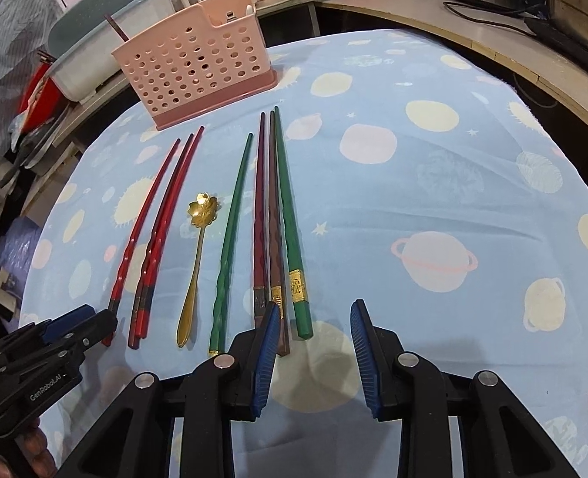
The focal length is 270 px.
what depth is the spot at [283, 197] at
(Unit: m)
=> 0.193
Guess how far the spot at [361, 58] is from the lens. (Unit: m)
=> 0.307
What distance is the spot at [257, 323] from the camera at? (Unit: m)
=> 0.145
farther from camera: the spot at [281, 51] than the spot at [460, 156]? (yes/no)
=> yes
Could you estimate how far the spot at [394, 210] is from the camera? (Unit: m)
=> 0.169
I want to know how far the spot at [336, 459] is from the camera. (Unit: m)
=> 0.101
